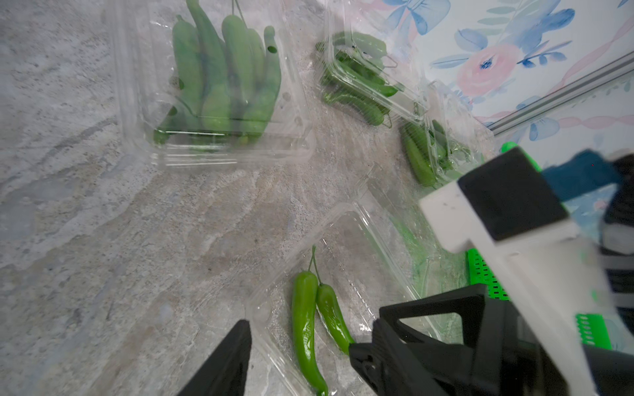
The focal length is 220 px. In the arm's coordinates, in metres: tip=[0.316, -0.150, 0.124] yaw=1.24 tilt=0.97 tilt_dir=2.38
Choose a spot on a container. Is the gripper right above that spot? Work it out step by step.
Container: at (146, 73)
Going straight down, the gripper lands at: (243, 312)
Gap right in the image: about -0.105 m
Gap up in the image: about 0.183 m
Image right, in the arm's axes = (cos(yaw), sin(yaw)) = (cos(1.24), sin(1.24)) = (0.325, 0.946)
Image up, in the arm's axes = (-sin(yaw), cos(yaw)) = (-0.946, 0.325)
Move = gap right * image right + gap up * image up = -0.105 * (0.325, 0.946) + 0.183 * (-0.946, 0.325) = (-0.207, -0.040) m
Target = tip + move = (0.316, -0.150) + (-0.207, -0.040) = (0.109, -0.190) m
Length of the move = sqrt((-0.207)^2 + (-0.040)^2) = 0.211 m
Lined up (within 0.02 m)? 0.211 >= 0.02, so no
